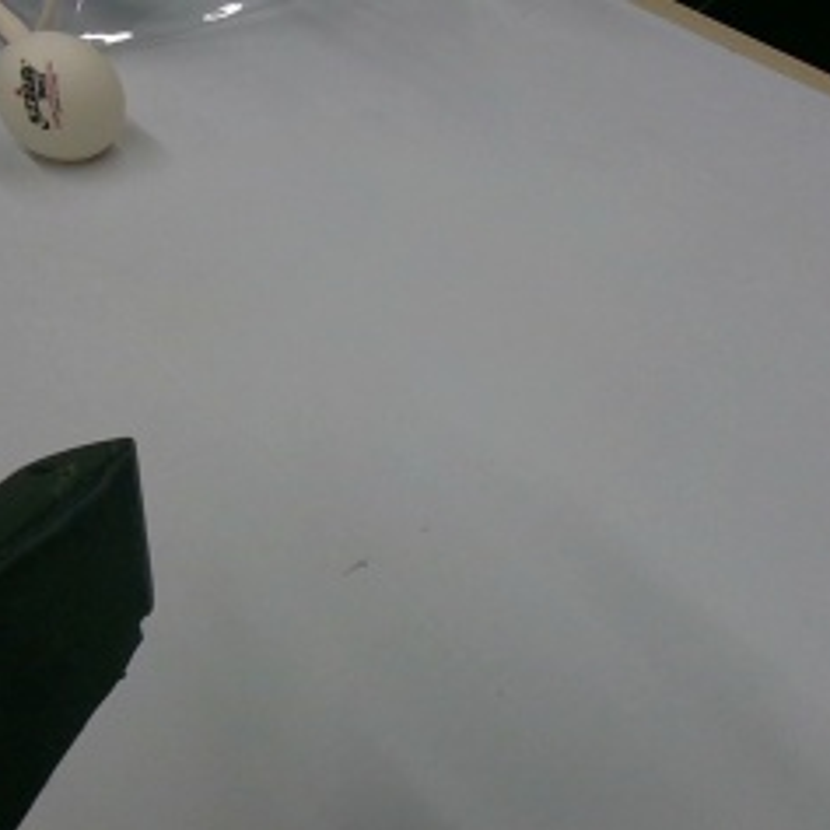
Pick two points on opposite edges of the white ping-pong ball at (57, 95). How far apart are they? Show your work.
Physical size ≈ 3.8 cm
Edge pixels: (9, 124), (111, 63)
Apparent size = √((111 − 9)² + (124 − 63)²) = 119 px
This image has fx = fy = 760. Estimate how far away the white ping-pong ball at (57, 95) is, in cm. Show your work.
Depth = focal length × physical size ÷ apparent size = 760 × 3.8 ÷ 119 = 24.3 cm
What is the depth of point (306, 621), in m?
0.163
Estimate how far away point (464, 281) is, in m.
0.249
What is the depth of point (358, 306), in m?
0.233
